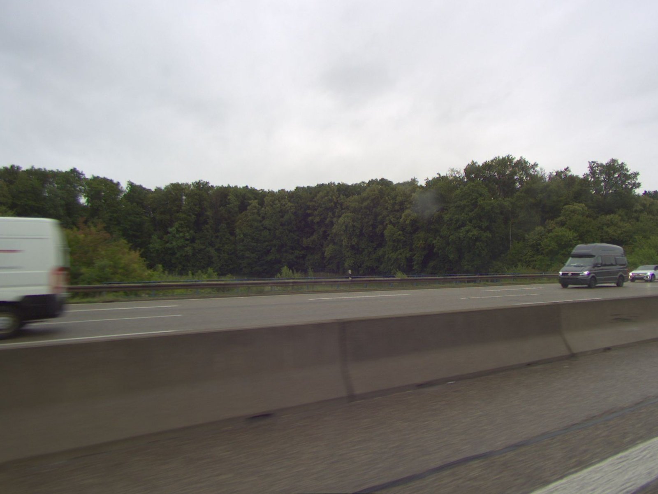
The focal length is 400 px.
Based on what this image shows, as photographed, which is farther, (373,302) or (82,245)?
(373,302)

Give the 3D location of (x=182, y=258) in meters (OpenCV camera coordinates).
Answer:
(-3.62, 0.28, 10.12)

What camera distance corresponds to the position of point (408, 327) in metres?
4.89

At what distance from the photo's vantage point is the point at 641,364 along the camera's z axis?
5.58 meters

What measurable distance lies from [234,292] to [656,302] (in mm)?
18048

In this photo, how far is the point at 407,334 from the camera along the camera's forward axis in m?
4.85

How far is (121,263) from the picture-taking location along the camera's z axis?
31.1 ft

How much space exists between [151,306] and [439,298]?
11041 millimetres

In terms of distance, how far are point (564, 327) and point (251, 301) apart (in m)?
12.2

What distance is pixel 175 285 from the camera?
10.0 m

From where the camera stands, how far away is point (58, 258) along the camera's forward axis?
8.91 m

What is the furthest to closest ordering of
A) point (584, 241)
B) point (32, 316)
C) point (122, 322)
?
point (584, 241)
point (122, 322)
point (32, 316)

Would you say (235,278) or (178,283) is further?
(235,278)

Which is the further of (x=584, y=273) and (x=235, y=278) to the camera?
(x=584, y=273)

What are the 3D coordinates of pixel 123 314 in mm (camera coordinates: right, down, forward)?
(-4739, 1497, 9445)

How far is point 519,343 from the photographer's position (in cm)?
576

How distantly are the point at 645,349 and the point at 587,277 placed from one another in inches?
941

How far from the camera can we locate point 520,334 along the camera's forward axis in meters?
5.87

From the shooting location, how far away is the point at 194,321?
995cm

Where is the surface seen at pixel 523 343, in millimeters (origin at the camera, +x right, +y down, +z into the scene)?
(2836, 1351, 5819)

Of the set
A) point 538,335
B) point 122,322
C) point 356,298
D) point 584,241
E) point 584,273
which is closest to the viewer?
point 538,335

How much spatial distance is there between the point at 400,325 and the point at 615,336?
15.4 ft

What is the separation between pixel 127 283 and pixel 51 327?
5.82ft
